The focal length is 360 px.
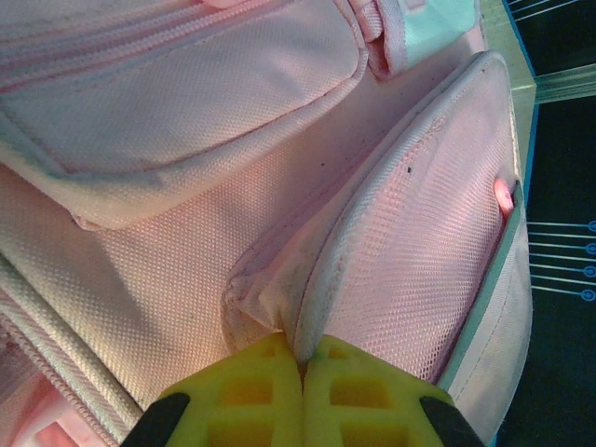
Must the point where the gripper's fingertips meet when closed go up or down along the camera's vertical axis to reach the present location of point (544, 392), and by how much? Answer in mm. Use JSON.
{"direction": "down", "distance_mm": 230}

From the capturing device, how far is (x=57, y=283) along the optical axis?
8.6 cm

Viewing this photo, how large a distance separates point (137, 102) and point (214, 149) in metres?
0.024

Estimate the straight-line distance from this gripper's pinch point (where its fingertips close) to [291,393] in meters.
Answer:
0.030

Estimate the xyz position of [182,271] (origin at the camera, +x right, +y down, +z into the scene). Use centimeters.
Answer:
(-3.4, 1.4, 10.7)

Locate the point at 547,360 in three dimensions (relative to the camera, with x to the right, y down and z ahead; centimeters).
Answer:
(39.4, 21.8, 56.6)

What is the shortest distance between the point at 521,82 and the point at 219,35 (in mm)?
628

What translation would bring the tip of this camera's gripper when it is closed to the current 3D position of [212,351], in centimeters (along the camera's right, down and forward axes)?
(-2.8, 0.6, 1.9)

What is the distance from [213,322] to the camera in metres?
0.112

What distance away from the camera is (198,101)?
0.106 m

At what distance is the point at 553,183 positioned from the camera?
62.9 cm

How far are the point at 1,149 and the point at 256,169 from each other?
7.0 centimetres

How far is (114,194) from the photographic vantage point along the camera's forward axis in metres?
0.089

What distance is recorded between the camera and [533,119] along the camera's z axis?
651 millimetres

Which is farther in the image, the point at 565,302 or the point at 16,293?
the point at 565,302

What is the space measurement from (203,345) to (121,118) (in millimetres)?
69

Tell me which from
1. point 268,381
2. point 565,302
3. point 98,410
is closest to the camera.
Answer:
point 268,381

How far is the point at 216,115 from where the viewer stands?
0.107 meters

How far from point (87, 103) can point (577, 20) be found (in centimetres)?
70.4

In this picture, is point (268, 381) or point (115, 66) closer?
point (268, 381)

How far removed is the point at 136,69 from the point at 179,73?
0.012m

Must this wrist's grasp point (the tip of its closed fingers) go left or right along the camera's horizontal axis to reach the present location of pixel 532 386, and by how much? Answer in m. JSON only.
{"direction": "right", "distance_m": 0.371}

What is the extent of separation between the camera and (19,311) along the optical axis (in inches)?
3.23

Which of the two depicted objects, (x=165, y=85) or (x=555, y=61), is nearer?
(x=165, y=85)

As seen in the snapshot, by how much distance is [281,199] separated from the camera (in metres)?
0.132

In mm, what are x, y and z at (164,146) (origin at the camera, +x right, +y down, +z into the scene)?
(-36, -21, 98)

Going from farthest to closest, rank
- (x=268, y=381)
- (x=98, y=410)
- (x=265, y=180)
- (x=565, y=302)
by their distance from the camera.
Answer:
(x=565, y=302)
(x=265, y=180)
(x=98, y=410)
(x=268, y=381)
